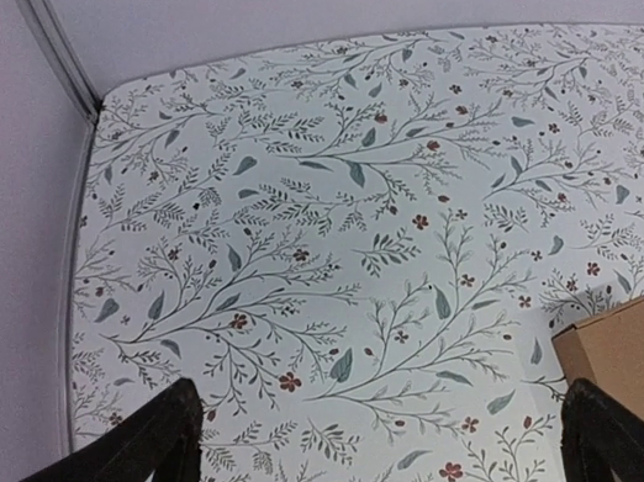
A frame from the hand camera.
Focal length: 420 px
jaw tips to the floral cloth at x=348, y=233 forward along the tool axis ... 0.310 m
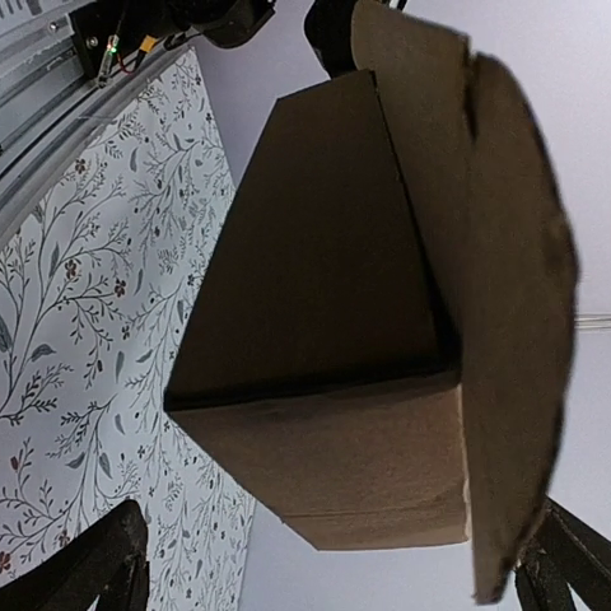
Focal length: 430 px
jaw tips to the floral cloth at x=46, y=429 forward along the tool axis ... 0.158 m
